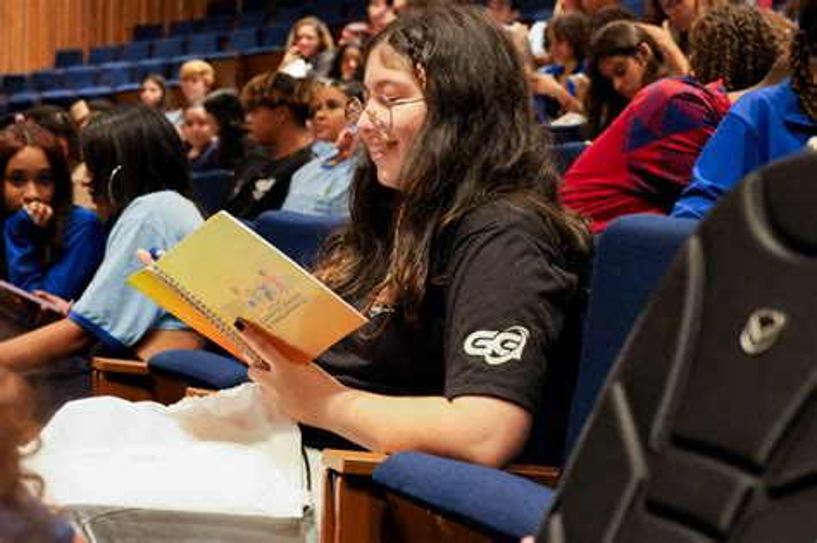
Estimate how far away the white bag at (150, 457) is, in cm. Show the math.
Endpoints: (30, 457), (305, 473)
True size ≈ 27.4 cm
Size in the image = √((305 − 30)² + (473 − 457)²) = 275 px
Focal length ≈ 1290 px
Depth = focal length × true size / size in the image = 1290 × 27.4 / 275 = 128.5 cm
